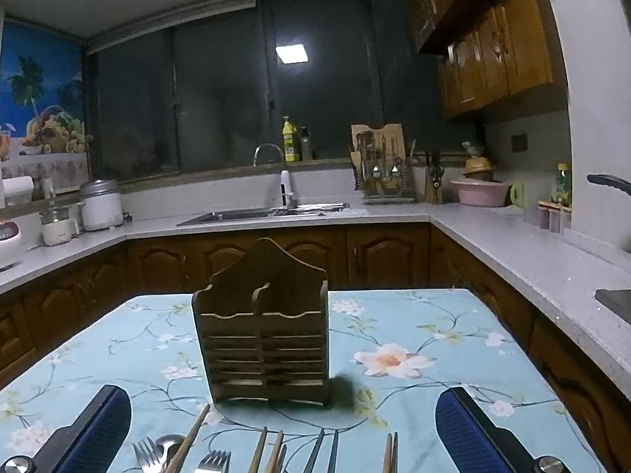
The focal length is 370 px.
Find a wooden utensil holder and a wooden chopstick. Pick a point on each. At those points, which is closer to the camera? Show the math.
Wooden utensil holder: at (259, 313), depth ≈ 38.2 cm
Wooden chopstick: at (177, 460), depth ≈ 32.3 cm
Comparison: 32.3 < 38.2
Closer to the camera: wooden chopstick
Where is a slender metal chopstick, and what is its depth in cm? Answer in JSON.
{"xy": [332, 465], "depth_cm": 30.7}
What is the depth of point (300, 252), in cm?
161.5
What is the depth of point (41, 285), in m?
1.162
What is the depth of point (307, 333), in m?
0.383
